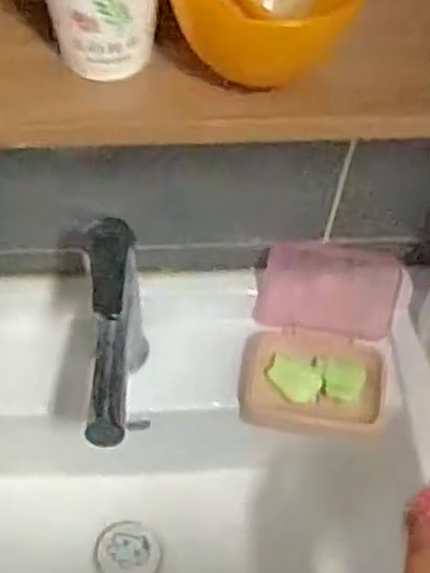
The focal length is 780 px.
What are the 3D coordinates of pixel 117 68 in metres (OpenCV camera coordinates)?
(-0.055, -0.122, 0.443)

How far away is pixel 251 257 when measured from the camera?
72.2 cm

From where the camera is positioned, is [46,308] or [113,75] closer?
[113,75]

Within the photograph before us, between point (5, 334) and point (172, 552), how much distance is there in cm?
27.5

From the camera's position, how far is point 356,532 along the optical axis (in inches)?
29.54

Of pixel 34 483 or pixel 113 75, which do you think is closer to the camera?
pixel 113 75

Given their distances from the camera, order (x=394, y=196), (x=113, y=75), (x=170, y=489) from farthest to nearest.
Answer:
1. (x=170, y=489)
2. (x=394, y=196)
3. (x=113, y=75)

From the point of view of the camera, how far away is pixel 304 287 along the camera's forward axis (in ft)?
2.403

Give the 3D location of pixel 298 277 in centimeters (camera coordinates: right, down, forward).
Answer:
(7.7, -0.8, 73.1)

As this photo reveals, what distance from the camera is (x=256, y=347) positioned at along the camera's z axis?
72.6 cm

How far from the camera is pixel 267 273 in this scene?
28.78 inches

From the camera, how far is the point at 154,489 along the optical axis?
77.8 centimetres

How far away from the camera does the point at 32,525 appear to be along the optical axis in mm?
746

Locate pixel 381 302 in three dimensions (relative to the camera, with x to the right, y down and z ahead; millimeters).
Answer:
(154, 15, 728)

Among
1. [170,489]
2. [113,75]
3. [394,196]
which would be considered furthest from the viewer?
[170,489]

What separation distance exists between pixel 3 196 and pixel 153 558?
381 mm

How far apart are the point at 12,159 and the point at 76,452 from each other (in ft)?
0.955

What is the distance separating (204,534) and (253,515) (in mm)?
53

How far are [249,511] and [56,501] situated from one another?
7.69 inches

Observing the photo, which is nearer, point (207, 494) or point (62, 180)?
point (62, 180)

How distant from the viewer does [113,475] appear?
2.537 ft

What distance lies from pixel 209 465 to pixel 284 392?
13.4cm

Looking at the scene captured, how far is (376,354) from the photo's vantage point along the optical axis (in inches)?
28.28
